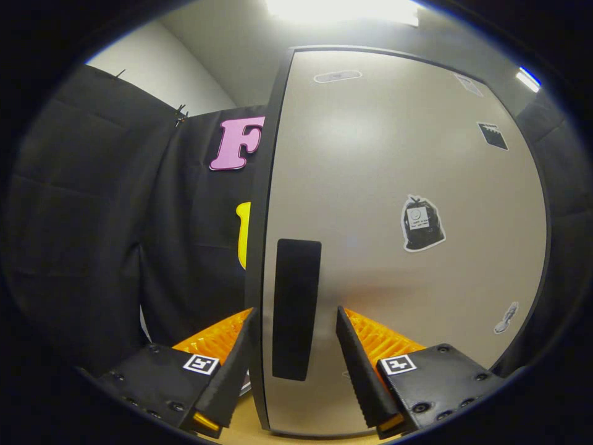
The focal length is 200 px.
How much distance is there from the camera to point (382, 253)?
164 millimetres

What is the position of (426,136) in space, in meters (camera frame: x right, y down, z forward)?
(0.152, -0.116, 0.173)

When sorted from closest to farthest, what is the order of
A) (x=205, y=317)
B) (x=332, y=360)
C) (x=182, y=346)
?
(x=182, y=346) < (x=332, y=360) < (x=205, y=317)

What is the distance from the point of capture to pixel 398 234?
16.4 centimetres

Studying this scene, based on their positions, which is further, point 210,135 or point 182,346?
point 210,135

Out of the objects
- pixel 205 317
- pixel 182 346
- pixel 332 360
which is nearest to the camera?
pixel 182 346

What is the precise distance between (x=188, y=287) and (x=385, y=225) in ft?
2.248

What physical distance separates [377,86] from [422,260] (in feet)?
0.862

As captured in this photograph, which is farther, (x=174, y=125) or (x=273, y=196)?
(x=174, y=125)

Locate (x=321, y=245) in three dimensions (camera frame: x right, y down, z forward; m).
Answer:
(0.022, 0.023, 0.174)

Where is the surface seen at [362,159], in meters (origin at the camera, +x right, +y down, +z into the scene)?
(0.067, -0.072, 0.181)

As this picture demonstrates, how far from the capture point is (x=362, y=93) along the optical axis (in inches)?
7.73

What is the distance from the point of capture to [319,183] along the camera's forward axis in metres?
0.185

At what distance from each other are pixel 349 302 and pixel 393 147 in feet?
0.602

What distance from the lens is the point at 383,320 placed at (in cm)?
15.1

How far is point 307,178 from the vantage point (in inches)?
7.37

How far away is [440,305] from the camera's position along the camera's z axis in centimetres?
13.4

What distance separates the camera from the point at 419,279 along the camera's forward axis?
153 mm

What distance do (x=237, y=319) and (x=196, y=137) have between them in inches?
32.49

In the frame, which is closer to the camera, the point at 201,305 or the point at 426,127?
the point at 426,127

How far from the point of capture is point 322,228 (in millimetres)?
177

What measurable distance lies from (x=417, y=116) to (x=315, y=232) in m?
0.212

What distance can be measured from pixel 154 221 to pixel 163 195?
4.83 inches
